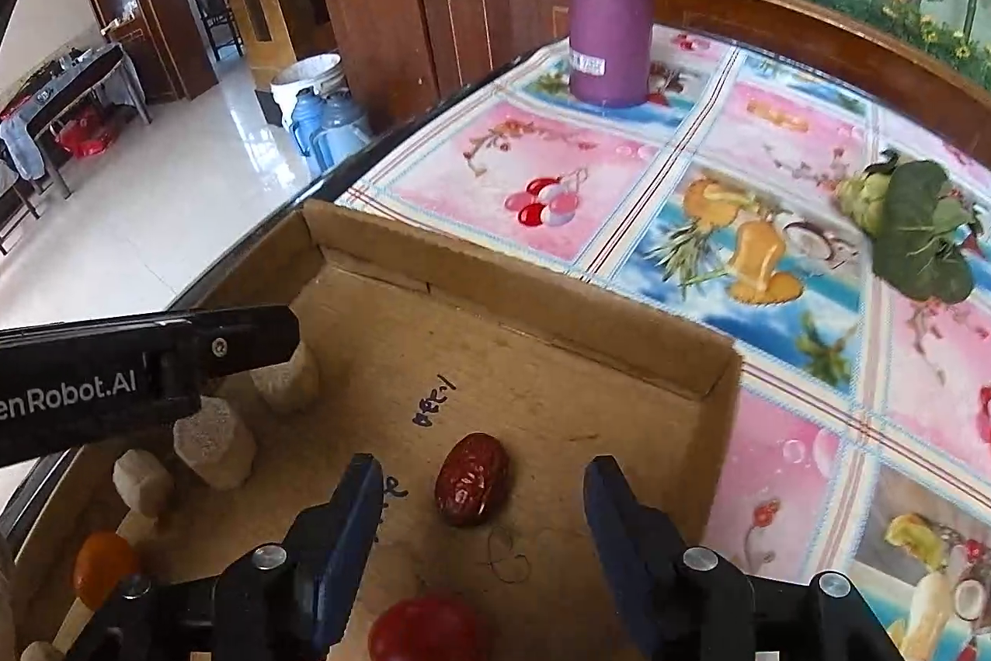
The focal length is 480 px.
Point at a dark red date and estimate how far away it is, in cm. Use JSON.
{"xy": [471, 479], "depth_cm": 14.8}
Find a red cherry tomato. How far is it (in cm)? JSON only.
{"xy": [425, 642], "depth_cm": 10.8}
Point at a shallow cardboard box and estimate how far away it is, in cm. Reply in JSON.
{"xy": [511, 293], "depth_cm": 18.4}
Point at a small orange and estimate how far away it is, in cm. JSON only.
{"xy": [103, 567], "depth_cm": 12.1}
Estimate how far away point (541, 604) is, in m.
0.134
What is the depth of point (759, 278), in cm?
20.6
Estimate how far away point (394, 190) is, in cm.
27.2
